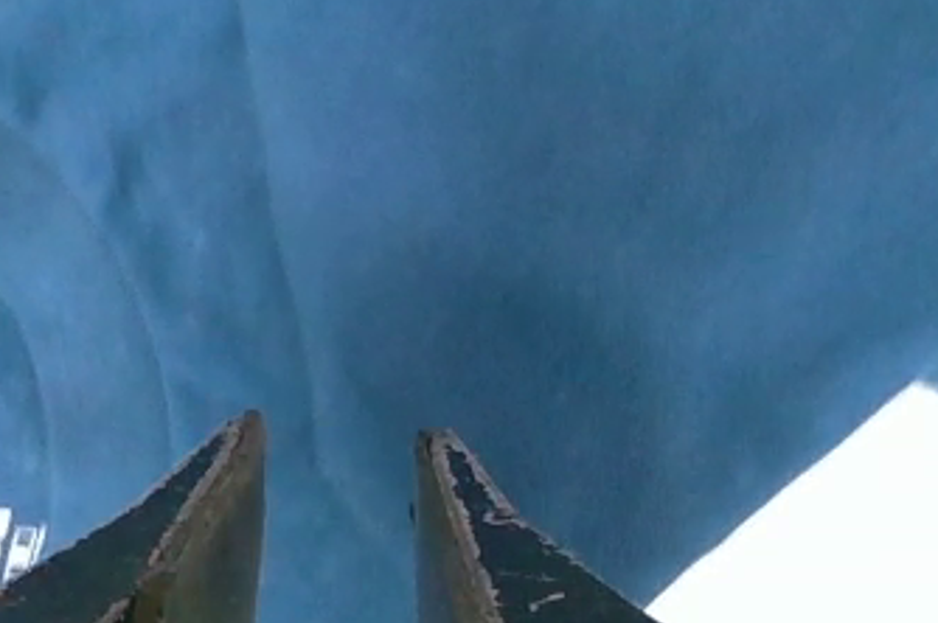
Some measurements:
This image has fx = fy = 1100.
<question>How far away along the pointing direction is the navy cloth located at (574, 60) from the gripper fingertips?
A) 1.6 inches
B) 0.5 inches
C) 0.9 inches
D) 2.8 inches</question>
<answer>D</answer>
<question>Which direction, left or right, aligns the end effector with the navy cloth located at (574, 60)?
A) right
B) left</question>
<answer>A</answer>
